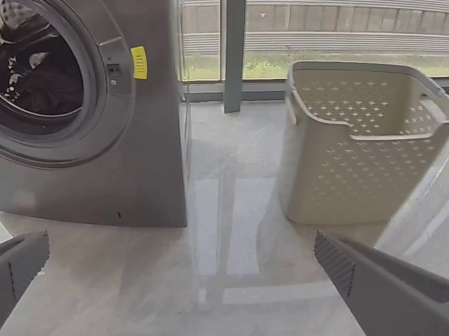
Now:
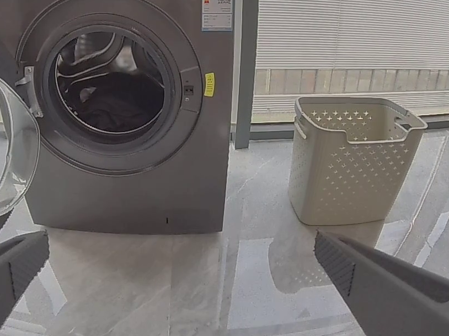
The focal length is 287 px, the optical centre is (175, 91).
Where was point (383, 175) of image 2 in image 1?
[395, 176]
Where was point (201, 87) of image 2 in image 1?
[130, 65]
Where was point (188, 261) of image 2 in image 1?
[143, 262]
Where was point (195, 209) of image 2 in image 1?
[148, 204]
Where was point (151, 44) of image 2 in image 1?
[53, 9]
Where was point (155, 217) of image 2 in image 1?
[106, 209]
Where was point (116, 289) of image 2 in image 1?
[61, 289]
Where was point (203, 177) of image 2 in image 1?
[152, 173]
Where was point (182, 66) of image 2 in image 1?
[99, 38]
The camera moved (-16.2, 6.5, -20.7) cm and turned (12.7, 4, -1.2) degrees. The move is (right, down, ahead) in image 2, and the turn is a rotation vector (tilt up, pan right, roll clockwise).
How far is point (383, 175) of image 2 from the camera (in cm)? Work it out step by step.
Same point in image 1: (395, 176)
Lens distortion: too large to triangulate
Depth by eye: about 71.2 cm
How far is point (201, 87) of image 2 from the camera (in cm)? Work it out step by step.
Same point in image 1: (130, 65)
Lens distortion: small
Corrected for the turn = (130, 65) rotated by (-12.7, -4, 1.2) degrees = (109, 128)
Disparity in x = 109 - 201 = -92 px
Pixels from centre = 109 - 175 = -66 px
Depth = (focal length * move right - pixels from centre * move ahead) / disparity = (287 * (-16.2) - (-66) * (-20.7)) / (-92) = (-4649.4 - 1366.2) / (-92) = -6015.6 / (-92) = 65.4 cm
